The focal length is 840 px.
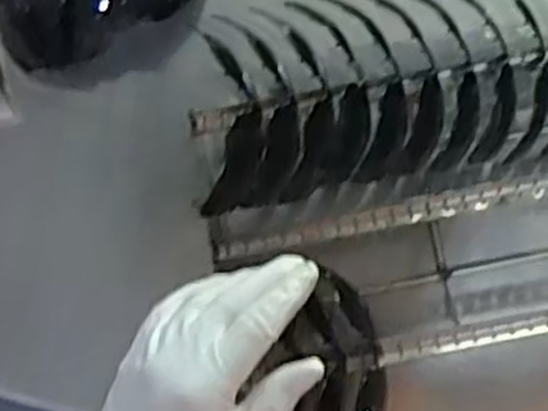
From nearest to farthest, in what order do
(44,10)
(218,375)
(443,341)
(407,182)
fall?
(218,375) → (443,341) → (44,10) → (407,182)

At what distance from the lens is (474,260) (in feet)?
1.989

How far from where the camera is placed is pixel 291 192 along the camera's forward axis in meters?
0.552

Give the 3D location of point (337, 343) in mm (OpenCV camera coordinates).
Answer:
(41, 89, 542)

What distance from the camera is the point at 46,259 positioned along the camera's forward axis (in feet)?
2.203

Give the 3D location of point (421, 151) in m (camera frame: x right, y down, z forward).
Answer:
(0.099, -0.036, 0.562)

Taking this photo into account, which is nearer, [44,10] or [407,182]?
[44,10]

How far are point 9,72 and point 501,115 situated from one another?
0.367 meters

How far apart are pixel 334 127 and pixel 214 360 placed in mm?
184

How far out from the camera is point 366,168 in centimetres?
56.1

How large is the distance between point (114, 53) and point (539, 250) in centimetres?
35.0

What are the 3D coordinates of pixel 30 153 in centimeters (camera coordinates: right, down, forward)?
(-18.5, -4.0, 66.3)

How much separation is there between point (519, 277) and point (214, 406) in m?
0.274

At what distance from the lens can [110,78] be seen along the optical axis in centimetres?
66.0

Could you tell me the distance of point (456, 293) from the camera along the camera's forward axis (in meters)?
0.602

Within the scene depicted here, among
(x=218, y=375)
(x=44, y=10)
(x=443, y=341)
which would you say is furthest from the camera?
(x=44, y=10)

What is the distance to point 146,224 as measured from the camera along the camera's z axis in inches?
26.24

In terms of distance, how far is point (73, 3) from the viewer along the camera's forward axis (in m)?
0.611

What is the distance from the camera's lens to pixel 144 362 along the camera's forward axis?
44.8cm

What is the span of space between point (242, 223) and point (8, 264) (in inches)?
7.21

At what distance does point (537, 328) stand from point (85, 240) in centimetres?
34.8

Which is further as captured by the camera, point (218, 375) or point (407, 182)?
point (407, 182)

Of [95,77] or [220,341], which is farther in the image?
[95,77]
